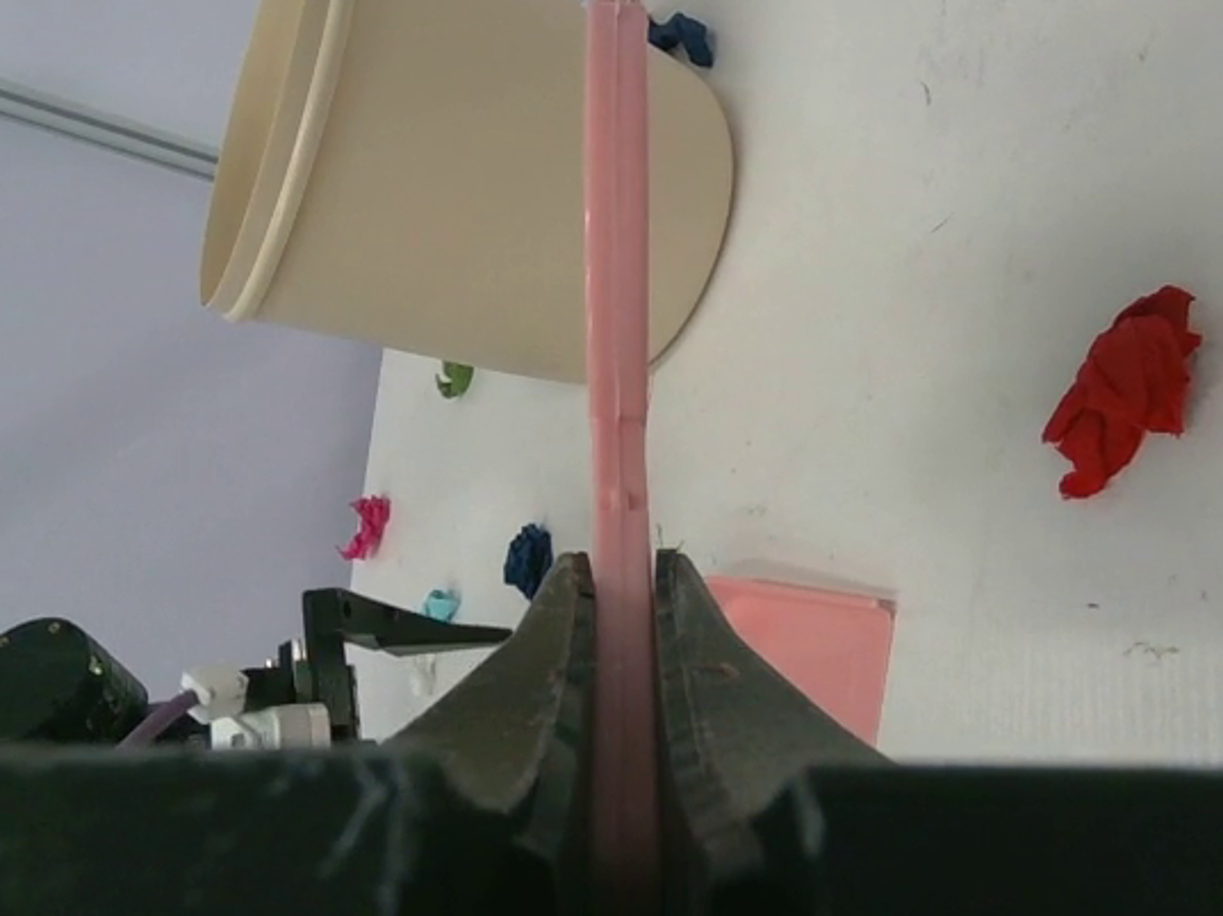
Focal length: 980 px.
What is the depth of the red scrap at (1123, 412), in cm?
31.1
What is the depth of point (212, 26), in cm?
92.5
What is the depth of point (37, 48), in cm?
95.5
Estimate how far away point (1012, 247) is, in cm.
38.3
